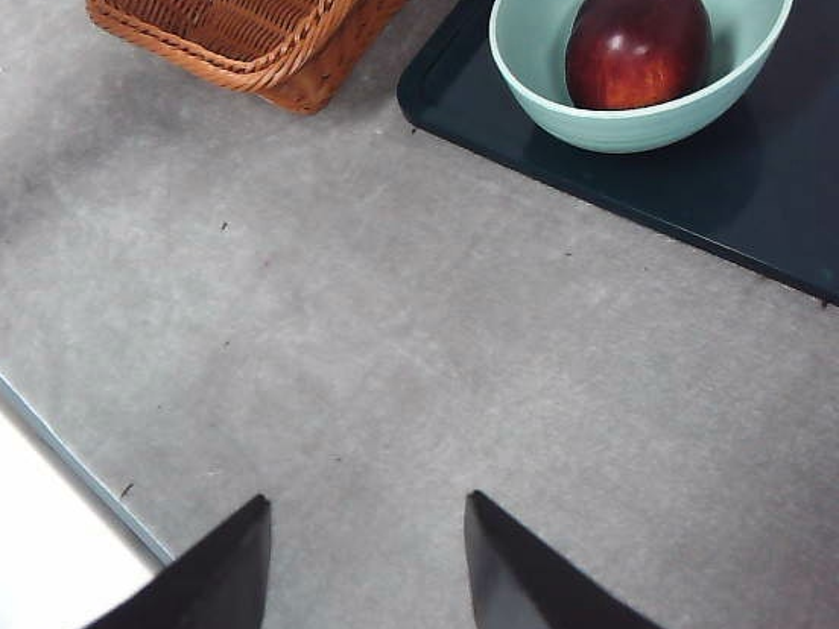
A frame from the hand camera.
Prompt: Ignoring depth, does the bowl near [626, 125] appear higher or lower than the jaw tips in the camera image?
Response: higher

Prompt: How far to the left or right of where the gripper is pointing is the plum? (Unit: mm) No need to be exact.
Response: right: 111 millimeters

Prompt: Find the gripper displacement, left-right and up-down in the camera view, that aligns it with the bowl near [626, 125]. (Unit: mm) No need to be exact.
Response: right: 103 millimeters, up: 57 millimeters

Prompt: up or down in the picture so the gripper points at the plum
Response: up

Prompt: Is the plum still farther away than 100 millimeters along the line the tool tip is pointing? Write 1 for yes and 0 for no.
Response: 1

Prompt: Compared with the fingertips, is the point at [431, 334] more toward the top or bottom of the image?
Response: top

